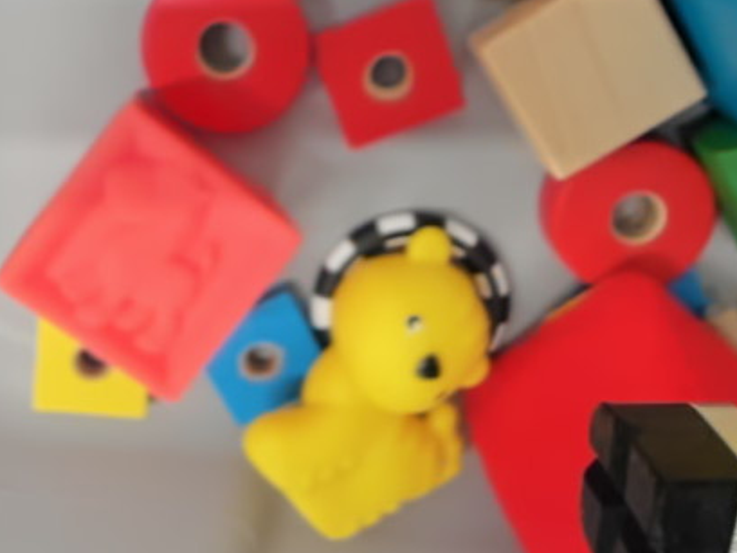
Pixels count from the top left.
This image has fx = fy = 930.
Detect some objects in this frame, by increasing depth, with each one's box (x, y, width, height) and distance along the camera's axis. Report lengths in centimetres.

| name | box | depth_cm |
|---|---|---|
| yellow rubber bear toy | [243, 227, 247, 312] | 26.0 |
| black and white ring | [310, 211, 200, 142] | 26.8 |
| yellow square block with hole | [32, 319, 118, 99] | 28.3 |
| blue square block with hole | [209, 288, 112, 137] | 28.4 |

